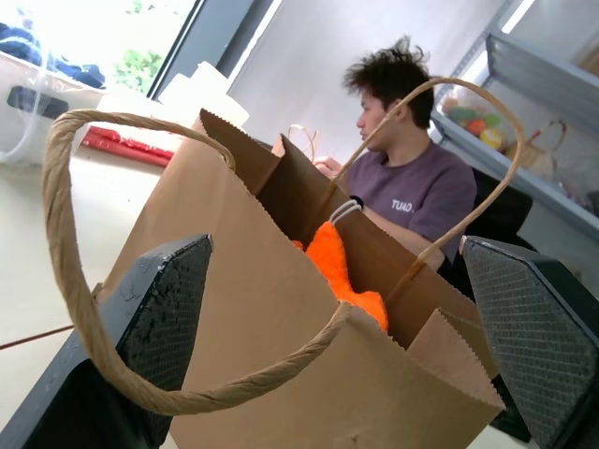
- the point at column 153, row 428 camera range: 0.064 metres
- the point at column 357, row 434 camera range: 0.129 metres
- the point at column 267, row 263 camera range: 0.143 metres
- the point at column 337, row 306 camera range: 0.126 metres
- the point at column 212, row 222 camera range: 0.162 metres
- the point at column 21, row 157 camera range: 0.312 metres
